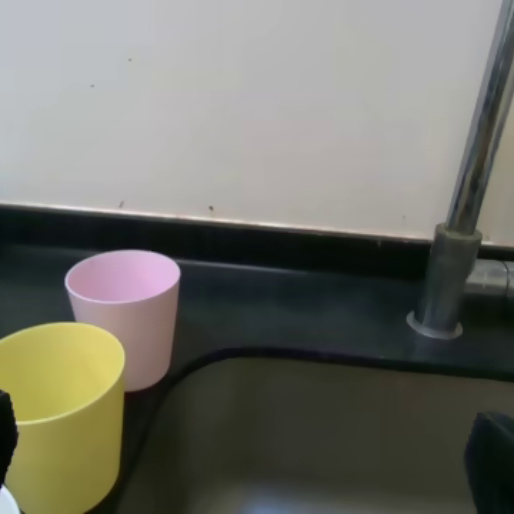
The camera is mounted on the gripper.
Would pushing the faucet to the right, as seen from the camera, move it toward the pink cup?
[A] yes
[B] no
[B] no
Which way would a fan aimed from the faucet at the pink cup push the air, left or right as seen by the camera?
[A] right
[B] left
[B] left
